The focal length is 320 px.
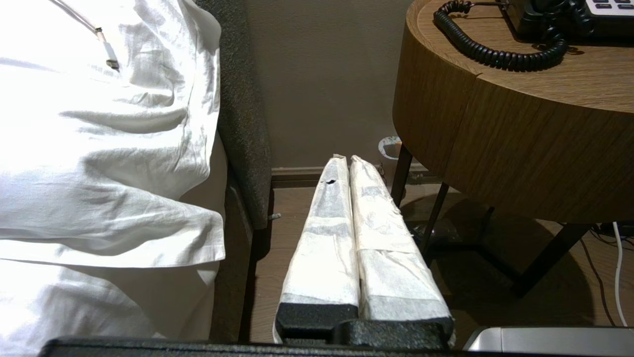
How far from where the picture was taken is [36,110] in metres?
0.25

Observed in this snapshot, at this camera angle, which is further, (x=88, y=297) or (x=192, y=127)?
(x=192, y=127)

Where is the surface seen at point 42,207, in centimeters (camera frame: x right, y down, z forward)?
(-19.7, 1.8, 22.6)

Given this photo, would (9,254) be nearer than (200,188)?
Yes

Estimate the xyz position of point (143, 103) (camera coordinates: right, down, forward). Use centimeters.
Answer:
(-17.5, -7.8, 31.8)

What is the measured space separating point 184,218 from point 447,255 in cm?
75.1

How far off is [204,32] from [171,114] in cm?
12.3

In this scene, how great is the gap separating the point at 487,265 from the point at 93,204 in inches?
34.47

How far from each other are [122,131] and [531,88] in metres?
0.40

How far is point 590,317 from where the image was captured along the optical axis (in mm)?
735

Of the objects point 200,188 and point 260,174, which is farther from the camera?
point 260,174

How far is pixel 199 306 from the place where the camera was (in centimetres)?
40.1

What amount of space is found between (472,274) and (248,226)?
22.69 inches

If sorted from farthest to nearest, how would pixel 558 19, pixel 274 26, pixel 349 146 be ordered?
pixel 349 146
pixel 274 26
pixel 558 19

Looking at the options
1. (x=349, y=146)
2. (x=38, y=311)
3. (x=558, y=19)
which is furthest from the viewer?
(x=349, y=146)

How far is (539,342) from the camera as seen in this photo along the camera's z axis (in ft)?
1.52

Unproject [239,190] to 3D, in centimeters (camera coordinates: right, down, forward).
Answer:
(-16.3, 1.6, 66.4)

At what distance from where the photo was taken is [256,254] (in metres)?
0.89

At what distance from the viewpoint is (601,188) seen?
33.7 centimetres

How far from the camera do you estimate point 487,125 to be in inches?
13.68

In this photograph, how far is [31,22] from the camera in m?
0.30

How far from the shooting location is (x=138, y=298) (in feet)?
0.94

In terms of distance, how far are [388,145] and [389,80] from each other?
0.19 m
